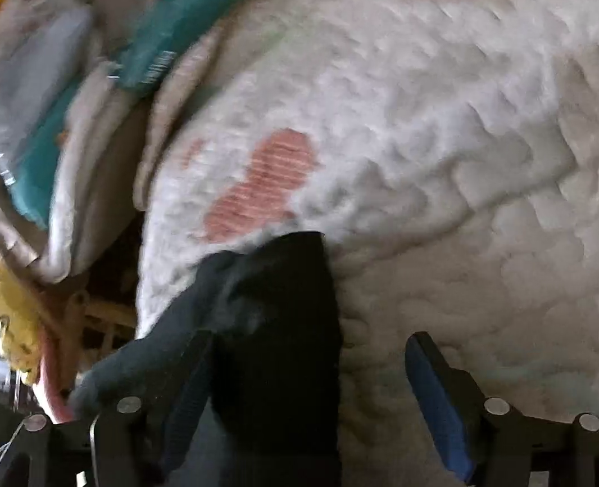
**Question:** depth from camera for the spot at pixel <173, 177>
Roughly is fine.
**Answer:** 32 centimeters or so.

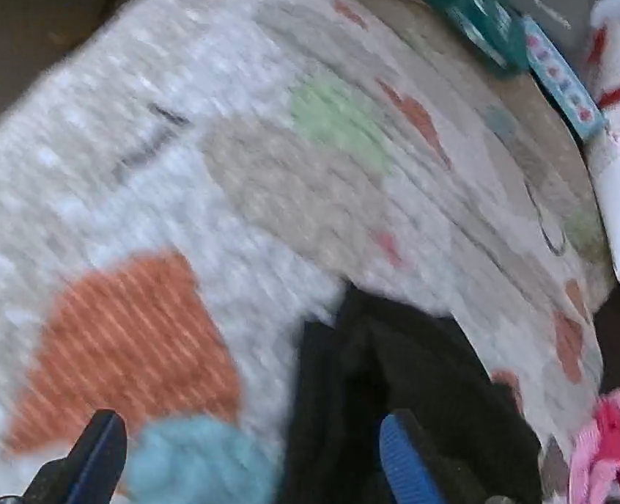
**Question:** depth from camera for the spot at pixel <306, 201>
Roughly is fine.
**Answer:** 24 centimeters or so.

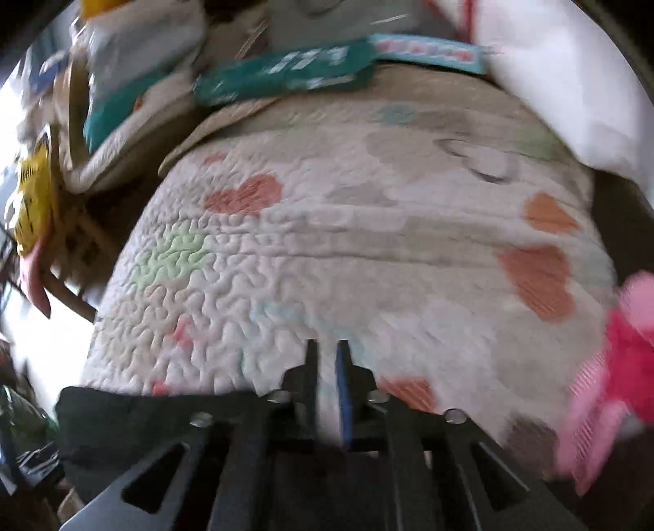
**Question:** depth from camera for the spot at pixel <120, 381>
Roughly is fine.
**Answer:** 18 centimeters or so.

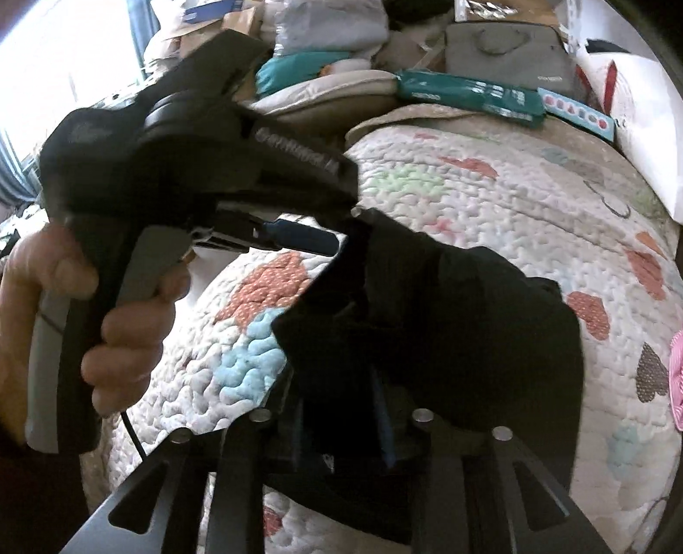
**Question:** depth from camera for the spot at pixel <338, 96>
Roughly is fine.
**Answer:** 48 centimeters or so.

